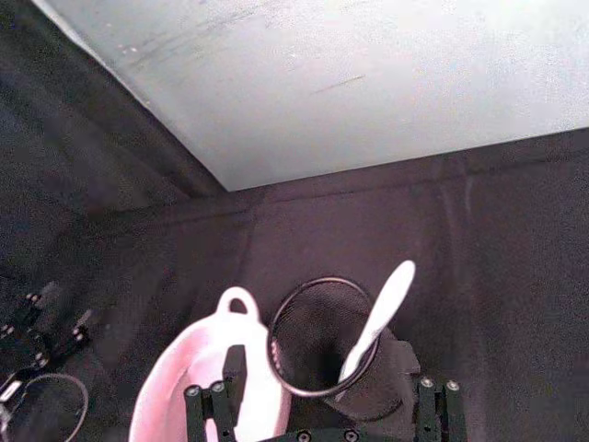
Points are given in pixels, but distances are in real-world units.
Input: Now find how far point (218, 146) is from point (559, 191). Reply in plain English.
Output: Around 814 millimeters, point to point.
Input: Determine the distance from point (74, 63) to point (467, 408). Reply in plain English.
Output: roughly 929 millimeters
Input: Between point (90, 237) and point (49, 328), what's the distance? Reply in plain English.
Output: Around 211 millimeters.
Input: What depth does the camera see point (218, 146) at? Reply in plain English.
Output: About 990 millimeters.
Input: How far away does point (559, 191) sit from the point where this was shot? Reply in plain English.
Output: The camera is 339 millimeters from point (559, 191).
